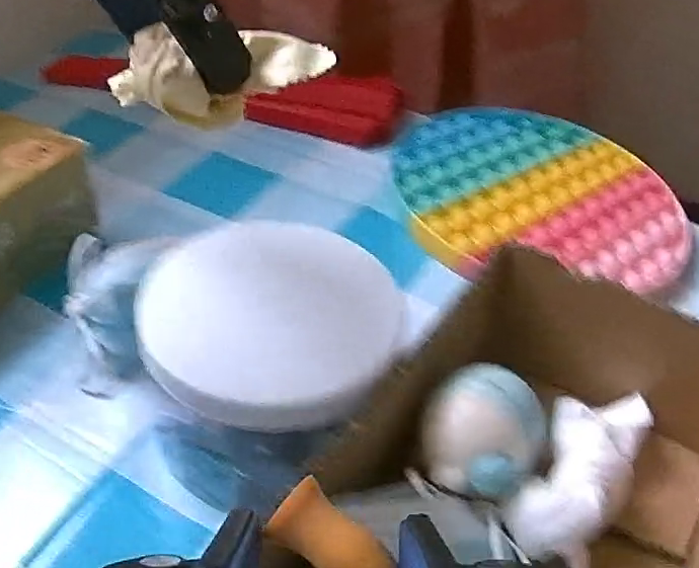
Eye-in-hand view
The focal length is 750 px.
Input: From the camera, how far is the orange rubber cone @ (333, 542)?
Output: I'd estimate 14 cm.
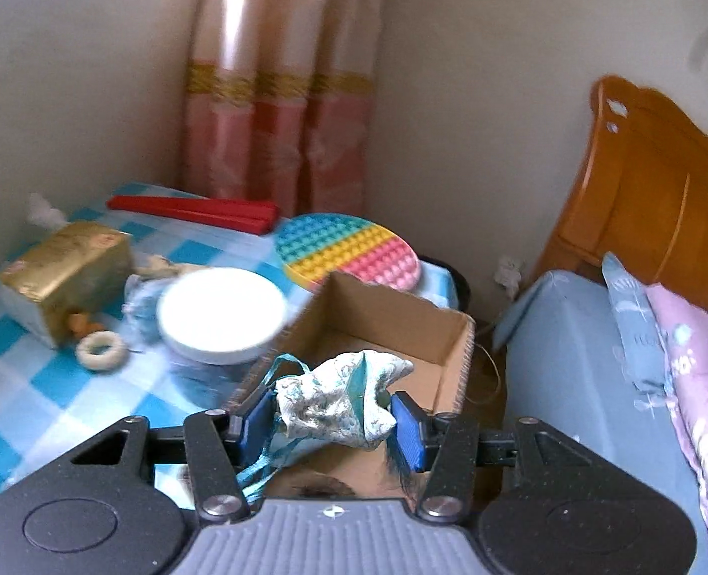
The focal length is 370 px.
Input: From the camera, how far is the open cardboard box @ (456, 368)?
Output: I'd estimate 29 cm.
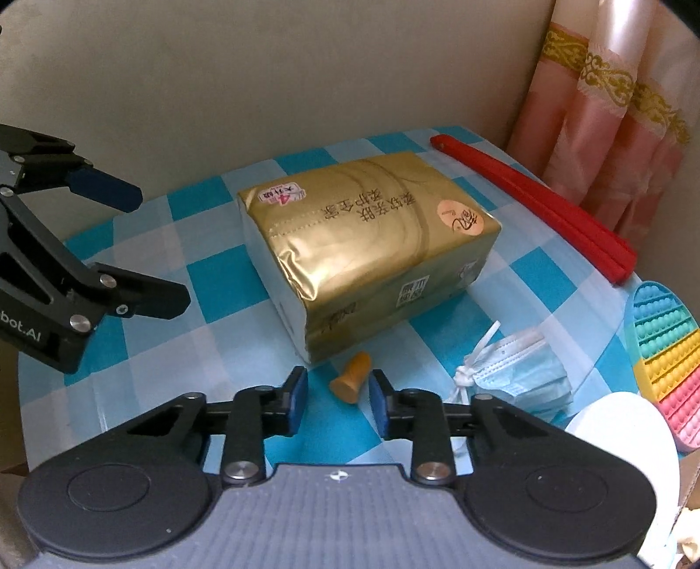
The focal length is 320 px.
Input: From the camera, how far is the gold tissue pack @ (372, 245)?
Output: I'd estimate 16 cm.
